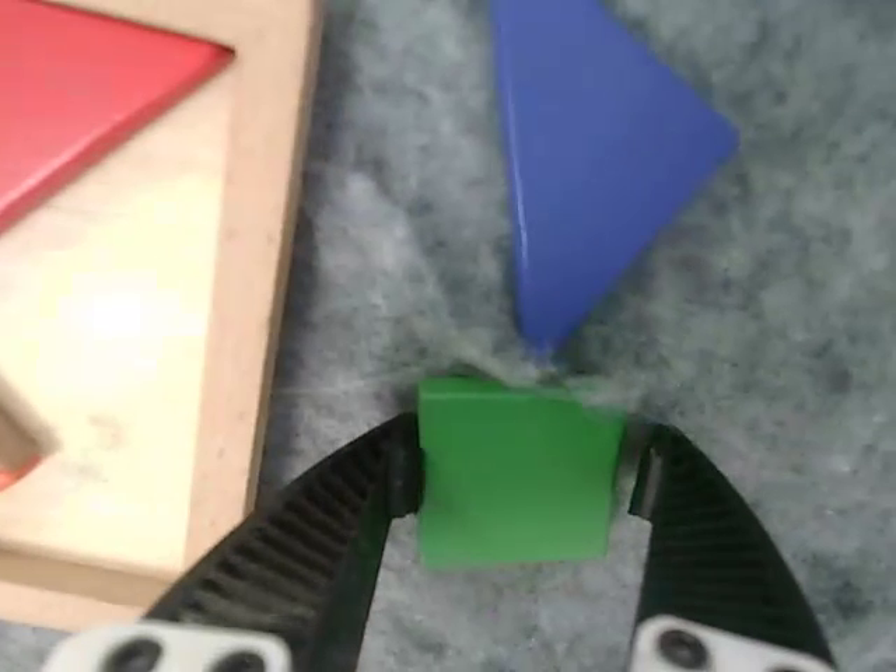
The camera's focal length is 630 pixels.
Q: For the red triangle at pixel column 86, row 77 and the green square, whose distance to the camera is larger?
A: the green square
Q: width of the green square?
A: 3.7 cm
